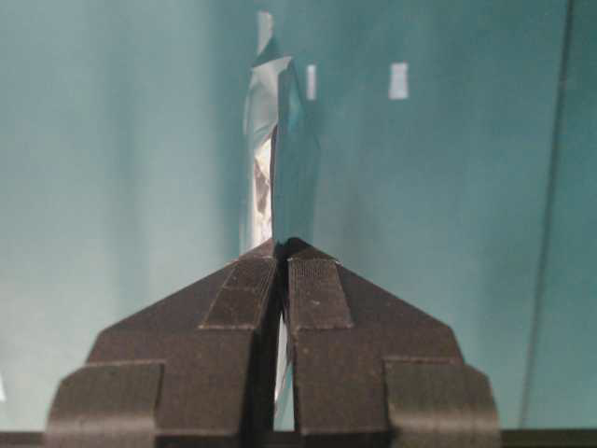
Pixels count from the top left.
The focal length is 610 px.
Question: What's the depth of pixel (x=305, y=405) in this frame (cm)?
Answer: 7.8 centimeters.

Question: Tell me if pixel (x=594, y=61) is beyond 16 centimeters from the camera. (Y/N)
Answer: Y.

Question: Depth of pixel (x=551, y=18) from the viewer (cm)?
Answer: 30.3 centimeters.

